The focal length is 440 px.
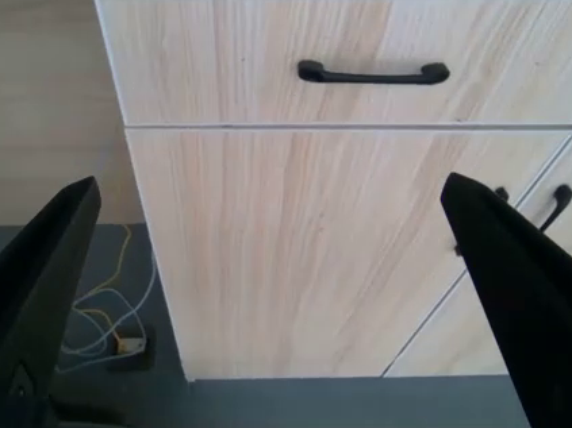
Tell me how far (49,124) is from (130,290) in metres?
0.486

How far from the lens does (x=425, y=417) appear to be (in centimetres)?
109.9

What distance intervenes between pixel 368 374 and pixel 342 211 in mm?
638

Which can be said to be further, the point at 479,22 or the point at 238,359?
the point at 238,359

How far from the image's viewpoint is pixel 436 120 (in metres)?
0.482

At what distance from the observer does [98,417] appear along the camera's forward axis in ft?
3.353

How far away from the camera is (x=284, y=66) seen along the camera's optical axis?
15.67 inches

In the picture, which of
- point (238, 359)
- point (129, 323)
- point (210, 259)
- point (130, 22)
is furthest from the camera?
point (129, 323)

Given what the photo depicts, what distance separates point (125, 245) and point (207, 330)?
0.560 m

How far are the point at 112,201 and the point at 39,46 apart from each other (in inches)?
19.53

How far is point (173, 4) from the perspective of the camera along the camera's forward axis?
334 millimetres

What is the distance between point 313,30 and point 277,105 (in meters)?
0.087

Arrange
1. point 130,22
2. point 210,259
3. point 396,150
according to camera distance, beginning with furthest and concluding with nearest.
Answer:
point 210,259 > point 396,150 > point 130,22

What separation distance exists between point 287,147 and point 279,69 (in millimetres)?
108

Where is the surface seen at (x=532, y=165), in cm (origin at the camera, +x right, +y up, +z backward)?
(29.6, 5.9, -56.5)

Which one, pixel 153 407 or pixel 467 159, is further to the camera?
pixel 153 407

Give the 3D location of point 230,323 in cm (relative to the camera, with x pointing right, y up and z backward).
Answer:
(-10.2, -19.9, -79.7)

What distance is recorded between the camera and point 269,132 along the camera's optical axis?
46.7cm

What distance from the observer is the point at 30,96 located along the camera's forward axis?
36.63 inches

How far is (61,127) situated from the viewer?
1.009 meters

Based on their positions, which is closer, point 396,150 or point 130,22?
point 130,22

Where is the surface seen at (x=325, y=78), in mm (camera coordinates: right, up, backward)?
(34, 119, -393)

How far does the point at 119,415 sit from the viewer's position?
3.388 ft
